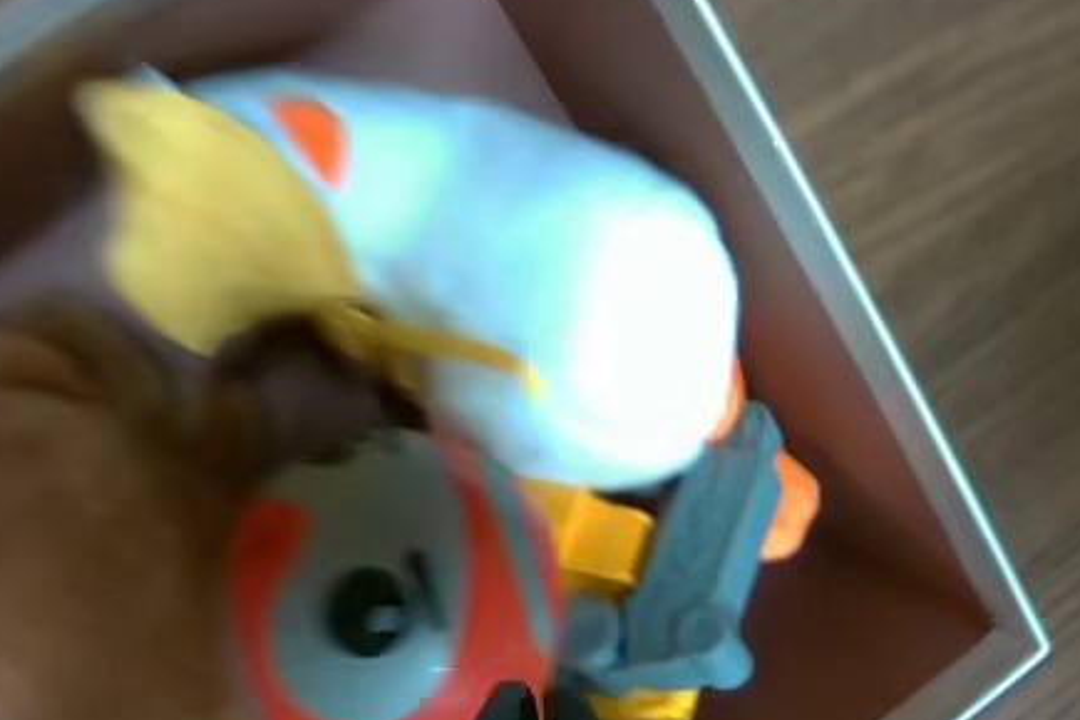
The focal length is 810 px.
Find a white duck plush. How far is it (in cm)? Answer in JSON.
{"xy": [497, 256], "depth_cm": 15.4}
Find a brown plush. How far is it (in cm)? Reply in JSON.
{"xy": [33, 482], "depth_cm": 14.1}
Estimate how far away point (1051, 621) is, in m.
0.273
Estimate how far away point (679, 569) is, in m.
0.167
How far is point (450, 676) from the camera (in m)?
0.114
